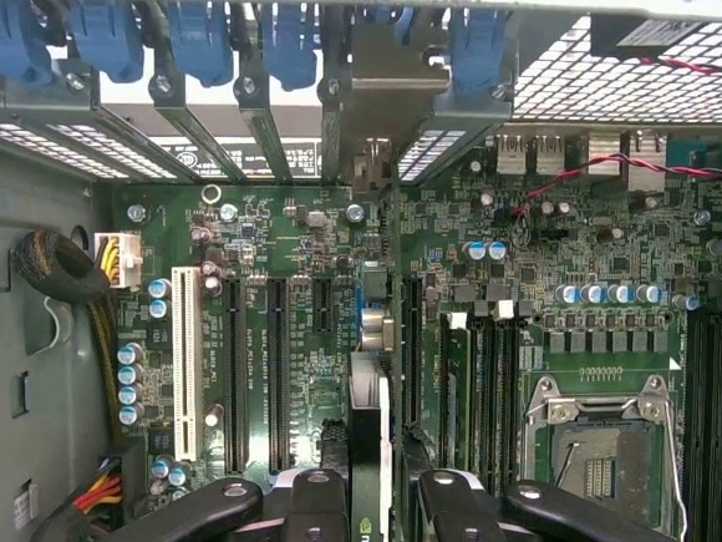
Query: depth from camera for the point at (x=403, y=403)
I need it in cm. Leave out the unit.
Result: 22.6
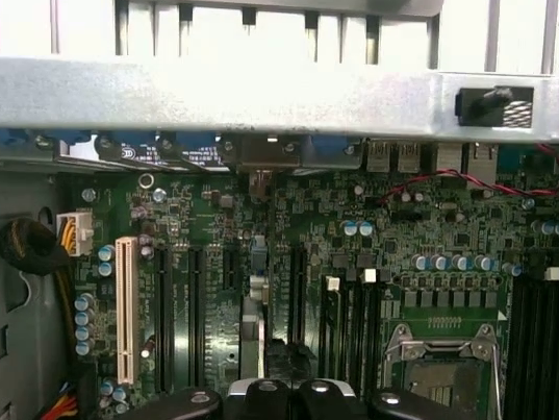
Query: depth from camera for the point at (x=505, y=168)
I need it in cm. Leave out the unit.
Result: 25.6
